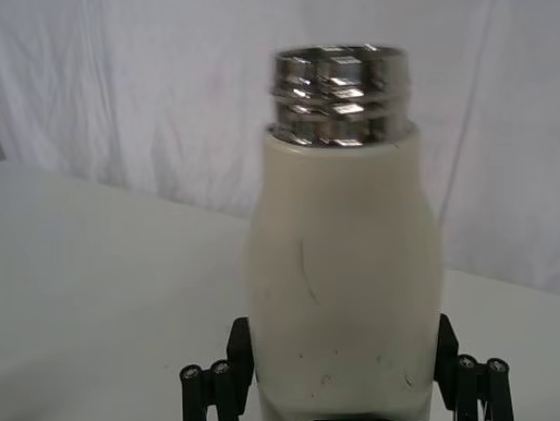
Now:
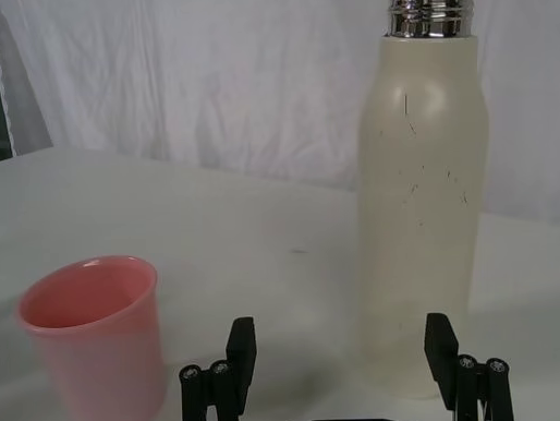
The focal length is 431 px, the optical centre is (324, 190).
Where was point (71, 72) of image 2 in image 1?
[18, 78]
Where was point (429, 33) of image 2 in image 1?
[337, 140]
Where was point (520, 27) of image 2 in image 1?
[516, 52]
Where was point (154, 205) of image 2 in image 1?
[85, 248]
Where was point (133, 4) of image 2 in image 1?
[80, 6]
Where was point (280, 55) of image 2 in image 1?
[240, 70]
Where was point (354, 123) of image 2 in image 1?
hidden
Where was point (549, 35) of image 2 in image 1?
[552, 63]
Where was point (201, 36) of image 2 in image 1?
[153, 45]
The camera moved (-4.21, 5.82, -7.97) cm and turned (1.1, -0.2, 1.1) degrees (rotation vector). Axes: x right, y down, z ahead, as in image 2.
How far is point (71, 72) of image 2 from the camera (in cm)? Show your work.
In image 1: (18, 78)
Lens distortion: small
Without the rotation = (18, 78) rotated by (-1.1, 0.2, -1.1) degrees = (20, 93)
Parallax in x = 20 - 71 = -51 px
Pixels from centre = 20 - 324 = -304 px
Depth = (focal length * move right - pixels from centre * move ahead) / parallax = (431 * (-4.21) - (-304) * (-7.97)) / (-51) = (-1814.51 - 2422.88) / (-51) = -4237.39 / (-51) = 83.1 cm
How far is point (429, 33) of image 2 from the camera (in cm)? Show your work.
In image 1: (337, 140)
Lens distortion: small
Without the rotation = (337, 140) rotated by (-1.1, 0.2, -1.1) degrees = (338, 148)
Parallax in y = 148 - 33 = 115 px
Pixels from centre = 148 - 190 = -42 px
Depth = (focal length * move down - pixels from centre * move ahead) / parallax = (431 * 5.82 - (-42) * (-7.97)) / 115 = (2508.42 - 334.74) / 115 = 2173.68 / 115 = 18.9 cm
